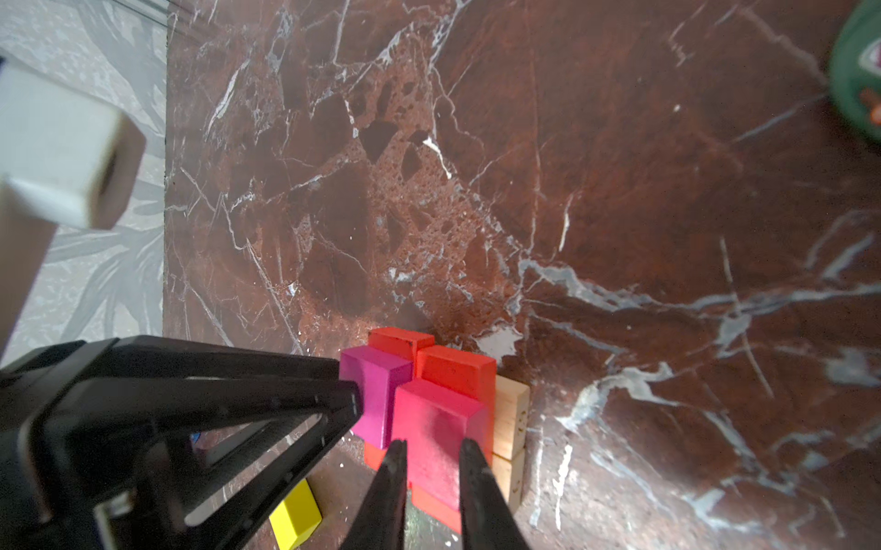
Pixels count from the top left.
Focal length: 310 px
Straight-line distance, gripper fingertips to the pink-magenta cube seen at (434, 409)? Give it in m. Digits only.
0.013
left or right to line up w/ the purple-magenta cube seen at (376, 381)?
left
how far in front of the tool tip is the purple-magenta cube seen at (376, 381), along the approach
Give it in m. Digits only.
0.030
